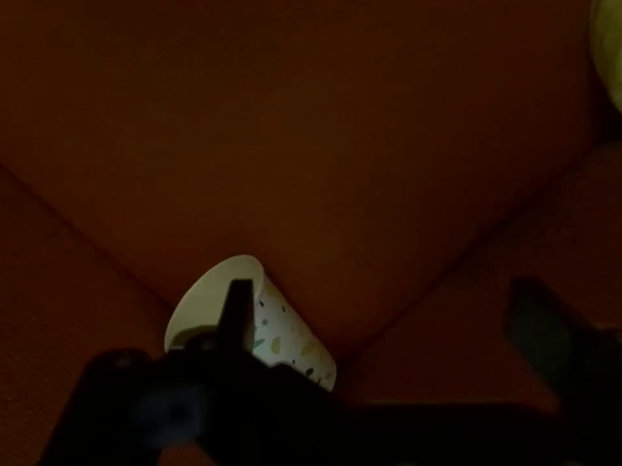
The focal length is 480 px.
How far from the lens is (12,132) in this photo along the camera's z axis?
12.06 inches

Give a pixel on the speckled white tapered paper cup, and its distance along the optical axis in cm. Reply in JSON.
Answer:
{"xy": [291, 337], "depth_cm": 32.6}

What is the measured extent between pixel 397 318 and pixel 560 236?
0.142 meters

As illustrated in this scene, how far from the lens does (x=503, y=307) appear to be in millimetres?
358

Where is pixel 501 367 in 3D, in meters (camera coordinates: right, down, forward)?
(0.130, 0.093, 0.330)

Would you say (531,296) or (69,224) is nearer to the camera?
(531,296)

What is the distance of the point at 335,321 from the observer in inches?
15.82

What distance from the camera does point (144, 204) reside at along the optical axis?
1.104ft

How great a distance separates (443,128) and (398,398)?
8.09 inches

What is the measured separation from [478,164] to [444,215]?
4.6 cm

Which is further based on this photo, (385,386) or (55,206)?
(385,386)

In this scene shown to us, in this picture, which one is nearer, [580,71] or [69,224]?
[69,224]

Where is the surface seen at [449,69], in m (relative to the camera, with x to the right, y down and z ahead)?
(0.098, -0.116, 0.341)

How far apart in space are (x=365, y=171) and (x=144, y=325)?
19.4cm

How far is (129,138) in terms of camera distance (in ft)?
1.042

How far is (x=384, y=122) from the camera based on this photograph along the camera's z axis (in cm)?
34.5

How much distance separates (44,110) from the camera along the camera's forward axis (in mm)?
304

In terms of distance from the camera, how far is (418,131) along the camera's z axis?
0.354m
